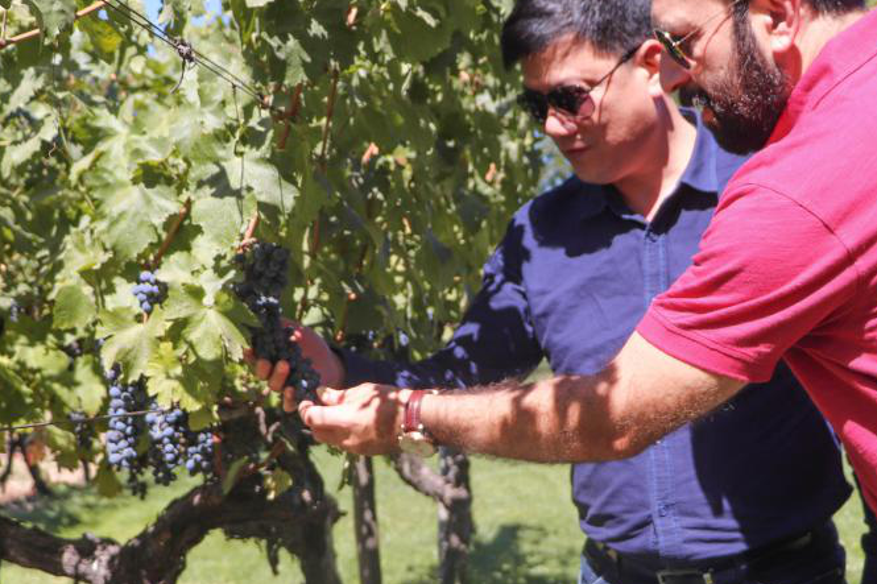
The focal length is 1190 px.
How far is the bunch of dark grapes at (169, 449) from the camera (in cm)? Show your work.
Edges: (156, 405), (170, 483)
Real span ≈ 17.2 cm
Span in the image = sqrt((170 - 156)^2 + (483 - 405)^2) = 79 px
Distance from the camera = focal length * real span / span in the image = 1190 * 17.2 / 79 = 259.1 cm
